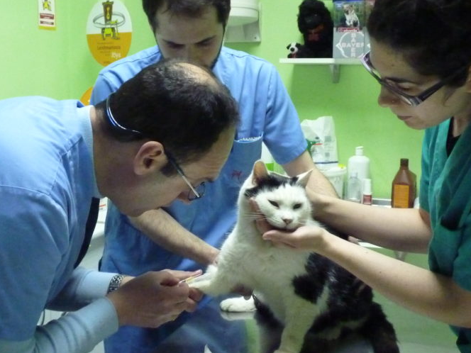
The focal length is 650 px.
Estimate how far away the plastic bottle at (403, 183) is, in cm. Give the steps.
Opposite edges: (405, 157), (403, 208)
Actual size ~ 16.9 cm
Size in the image = sqrt((405 - 403)**2 + (208 - 157)**2) = 51 px
Distance = focal length * actual size / size in the image = 650 * 16.9 / 51 = 215.4 cm
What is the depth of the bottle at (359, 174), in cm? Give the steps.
Opposite edges: (360, 145), (358, 202)
Actual size ~ 19.5 cm
Size in the image = sqrt((360 - 358)**2 + (202 - 145)**2) = 57 px
Distance = focal length * actual size / size in the image = 650 * 19.5 / 57 = 222.4 cm
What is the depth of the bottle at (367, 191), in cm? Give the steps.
Opposite edges: (368, 178), (366, 204)
Actual size ~ 8.8 cm
Size in the image = sqrt((368 - 366)**2 + (204 - 178)**2) = 26 px
Distance = focal length * actual size / size in the image = 650 * 8.8 / 26 = 220.0 cm
